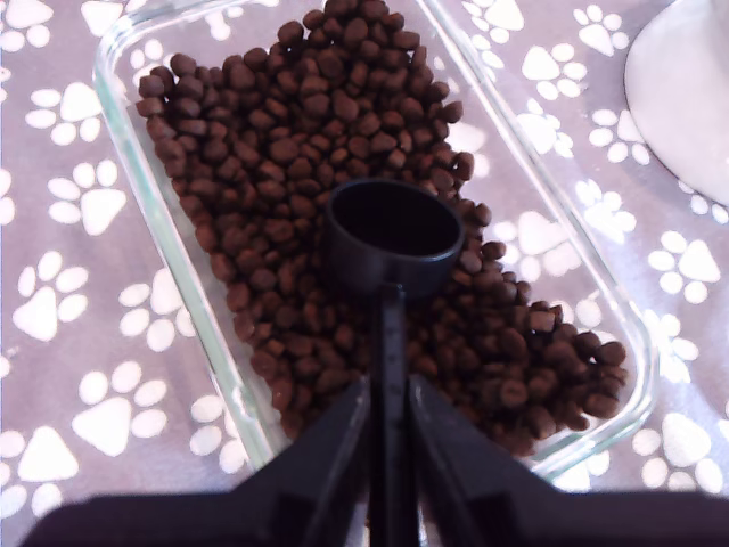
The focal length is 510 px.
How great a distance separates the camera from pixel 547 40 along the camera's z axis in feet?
0.863

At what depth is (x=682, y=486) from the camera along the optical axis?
0.652ft

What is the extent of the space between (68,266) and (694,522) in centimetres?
21.6

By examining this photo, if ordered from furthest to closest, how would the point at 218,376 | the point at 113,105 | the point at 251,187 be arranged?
the point at 251,187
the point at 113,105
the point at 218,376

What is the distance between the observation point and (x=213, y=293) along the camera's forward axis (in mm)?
169

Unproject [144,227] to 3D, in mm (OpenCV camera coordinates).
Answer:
(-93, -21, 211)

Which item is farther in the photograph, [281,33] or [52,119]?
[52,119]

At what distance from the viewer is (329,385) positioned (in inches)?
6.34

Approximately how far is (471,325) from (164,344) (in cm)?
11.5

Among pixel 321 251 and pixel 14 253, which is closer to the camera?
pixel 321 251

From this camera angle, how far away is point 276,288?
0.571 feet

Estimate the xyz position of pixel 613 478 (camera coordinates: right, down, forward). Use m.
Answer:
(0.093, 0.077, 0.200)

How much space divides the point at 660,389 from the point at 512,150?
0.119m

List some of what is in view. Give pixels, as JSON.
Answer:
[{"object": "spoon", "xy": [394, 244]}]

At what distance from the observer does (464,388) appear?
16.3cm

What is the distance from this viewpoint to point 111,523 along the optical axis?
0.182 ft

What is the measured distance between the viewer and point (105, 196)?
0.213 meters

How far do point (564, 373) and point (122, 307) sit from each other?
6.38 inches
